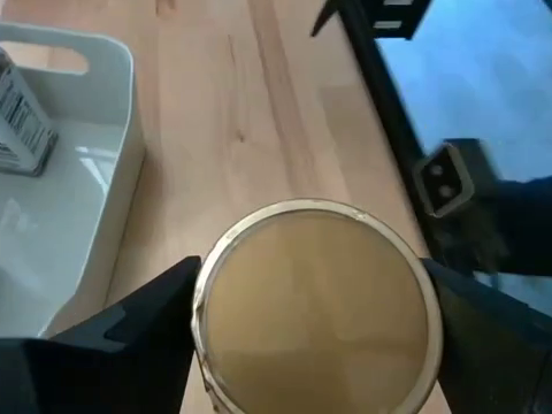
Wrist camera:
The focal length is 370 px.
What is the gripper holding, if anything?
It is holding a round object with a tan top and a pale rim.
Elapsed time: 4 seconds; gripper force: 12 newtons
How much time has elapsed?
4 seconds
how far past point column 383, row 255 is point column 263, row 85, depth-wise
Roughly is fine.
25 cm.
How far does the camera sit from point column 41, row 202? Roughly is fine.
26 cm.
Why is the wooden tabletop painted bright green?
The tabletop isn't green; it is a light brown wood colour.
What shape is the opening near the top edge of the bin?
It is an elongated slot with rounded ends.
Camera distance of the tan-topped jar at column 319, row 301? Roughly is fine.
9 cm.
